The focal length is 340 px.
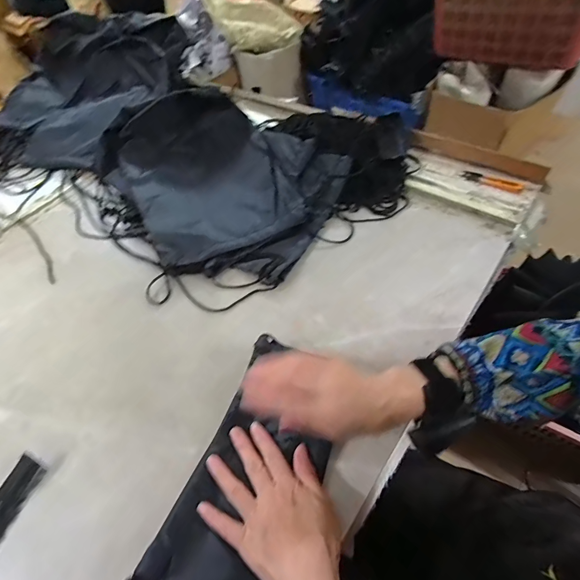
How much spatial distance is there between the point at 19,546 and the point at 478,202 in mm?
762

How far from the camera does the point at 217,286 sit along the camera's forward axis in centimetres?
53.9

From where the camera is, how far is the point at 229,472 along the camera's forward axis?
37.4cm

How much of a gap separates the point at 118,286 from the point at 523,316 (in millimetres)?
807

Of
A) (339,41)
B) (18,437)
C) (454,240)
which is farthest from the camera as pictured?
(339,41)

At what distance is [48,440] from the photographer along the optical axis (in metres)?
0.42

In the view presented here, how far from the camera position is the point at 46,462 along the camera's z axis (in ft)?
1.33

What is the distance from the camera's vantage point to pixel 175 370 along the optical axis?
1.529 ft

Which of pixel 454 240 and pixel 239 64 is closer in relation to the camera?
pixel 454 240

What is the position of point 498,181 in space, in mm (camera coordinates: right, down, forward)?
(358, -186, 591)

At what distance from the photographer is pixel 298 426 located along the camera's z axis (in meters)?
0.34

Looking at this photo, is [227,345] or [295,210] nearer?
[227,345]

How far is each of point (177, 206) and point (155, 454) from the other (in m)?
0.39

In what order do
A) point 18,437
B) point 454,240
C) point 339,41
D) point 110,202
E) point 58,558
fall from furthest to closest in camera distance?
point 339,41 > point 110,202 > point 454,240 > point 18,437 > point 58,558

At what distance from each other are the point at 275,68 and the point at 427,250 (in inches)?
54.46

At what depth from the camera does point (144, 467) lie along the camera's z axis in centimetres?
39.8

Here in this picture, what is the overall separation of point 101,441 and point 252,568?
0.23 m

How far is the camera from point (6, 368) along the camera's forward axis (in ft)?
1.59

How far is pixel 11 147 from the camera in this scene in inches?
31.70

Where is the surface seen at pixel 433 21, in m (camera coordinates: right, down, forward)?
(0.546, -1.017, 1.306)

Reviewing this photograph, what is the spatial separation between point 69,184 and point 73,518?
0.64 m

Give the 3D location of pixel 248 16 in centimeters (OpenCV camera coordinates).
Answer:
(-17.9, -118.1, 148.6)

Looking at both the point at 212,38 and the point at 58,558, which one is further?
the point at 212,38
